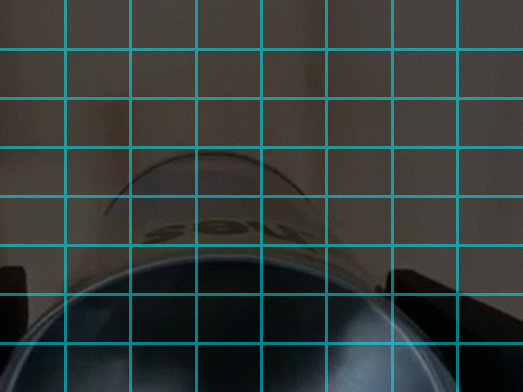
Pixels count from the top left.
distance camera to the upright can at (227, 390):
9.0 centimeters
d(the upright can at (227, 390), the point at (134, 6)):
17.8 centimeters
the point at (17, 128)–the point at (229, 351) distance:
18.8 centimeters
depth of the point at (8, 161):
24.7 centimeters
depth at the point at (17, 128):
24.2 centimeters
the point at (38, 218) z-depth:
25.4 centimeters
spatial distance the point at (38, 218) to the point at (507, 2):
20.1 centimeters
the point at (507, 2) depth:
23.2 centimeters
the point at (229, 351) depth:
8.9 centimeters
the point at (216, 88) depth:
23.9 centimeters
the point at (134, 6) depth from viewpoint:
22.9 centimeters
